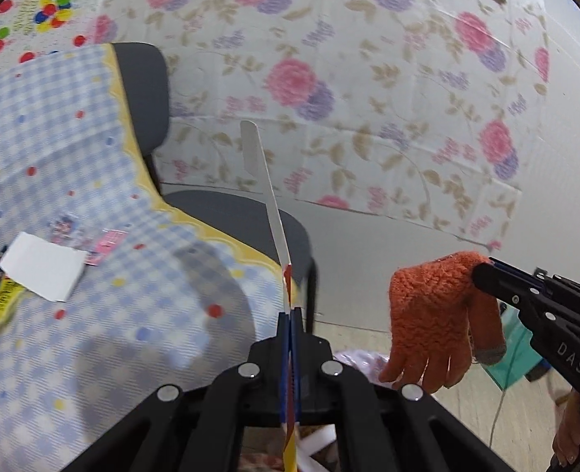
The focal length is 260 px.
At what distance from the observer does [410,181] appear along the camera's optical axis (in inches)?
21.13

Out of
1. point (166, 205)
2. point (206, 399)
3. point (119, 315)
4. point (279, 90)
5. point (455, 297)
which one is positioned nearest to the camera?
point (206, 399)

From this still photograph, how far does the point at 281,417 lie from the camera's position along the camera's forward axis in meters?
0.06

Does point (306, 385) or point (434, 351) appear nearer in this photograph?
point (306, 385)

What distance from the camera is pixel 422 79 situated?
1.364 feet

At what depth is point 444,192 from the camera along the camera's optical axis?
53.0 centimetres

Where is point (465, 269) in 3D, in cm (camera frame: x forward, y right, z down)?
(14.1, 11.7, 2.0)

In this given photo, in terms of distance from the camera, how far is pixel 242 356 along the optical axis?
0.677 feet

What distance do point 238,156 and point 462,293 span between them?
0.55m

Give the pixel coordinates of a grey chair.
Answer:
(221, 210)

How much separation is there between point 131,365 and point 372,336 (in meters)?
0.77

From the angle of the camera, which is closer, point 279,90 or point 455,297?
point 455,297

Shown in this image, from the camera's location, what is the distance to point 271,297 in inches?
10.21

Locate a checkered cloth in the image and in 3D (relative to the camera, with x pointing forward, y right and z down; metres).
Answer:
(81, 152), at (0.313, -0.353, -0.153)

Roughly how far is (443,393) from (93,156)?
42.07 inches

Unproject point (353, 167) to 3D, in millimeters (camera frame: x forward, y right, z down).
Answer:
(549, 141, -154)

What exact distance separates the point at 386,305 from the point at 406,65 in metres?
0.66

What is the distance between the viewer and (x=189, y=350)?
0.19m

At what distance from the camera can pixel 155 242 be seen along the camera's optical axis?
0.32 meters
